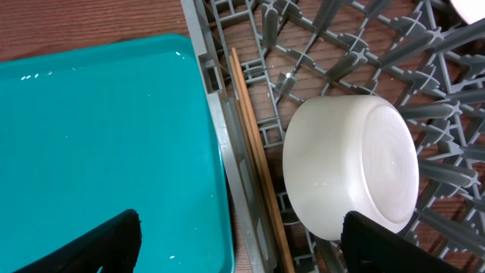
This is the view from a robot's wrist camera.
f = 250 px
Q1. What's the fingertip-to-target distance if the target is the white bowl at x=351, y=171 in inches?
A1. 3.2 inches

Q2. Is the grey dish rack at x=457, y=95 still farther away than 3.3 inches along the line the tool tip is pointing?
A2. yes

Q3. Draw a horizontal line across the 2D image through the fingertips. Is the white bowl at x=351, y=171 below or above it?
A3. above

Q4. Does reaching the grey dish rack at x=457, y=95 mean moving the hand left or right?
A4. right

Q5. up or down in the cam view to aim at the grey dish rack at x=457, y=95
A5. up

